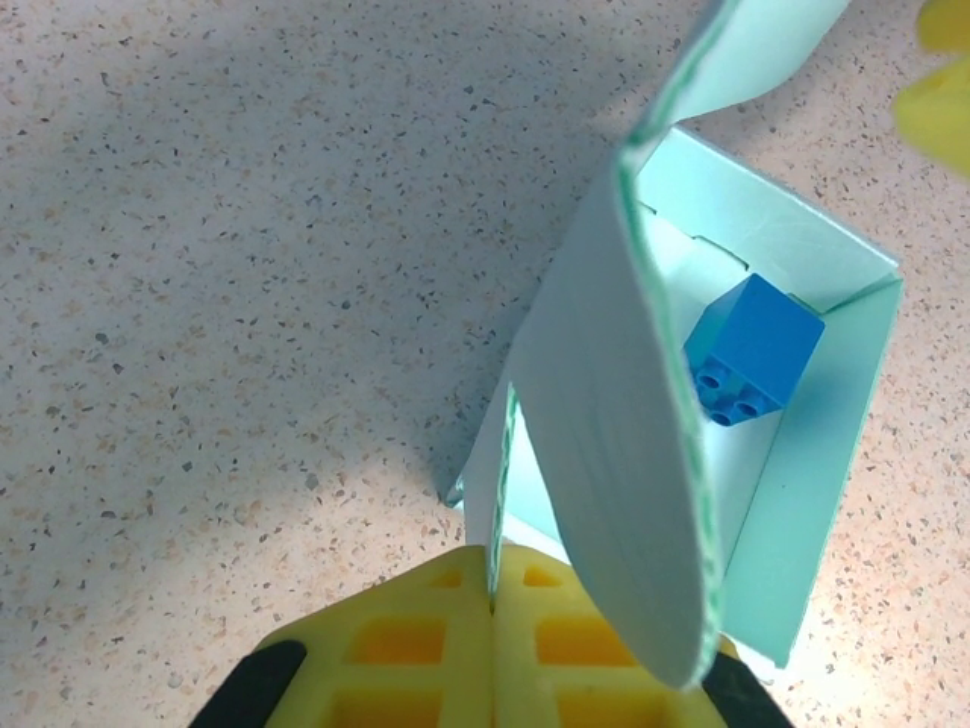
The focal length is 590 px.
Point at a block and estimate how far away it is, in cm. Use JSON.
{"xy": [750, 352], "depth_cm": 19.9}
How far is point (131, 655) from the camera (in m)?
0.170
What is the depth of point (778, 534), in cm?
19.2
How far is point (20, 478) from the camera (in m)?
0.177
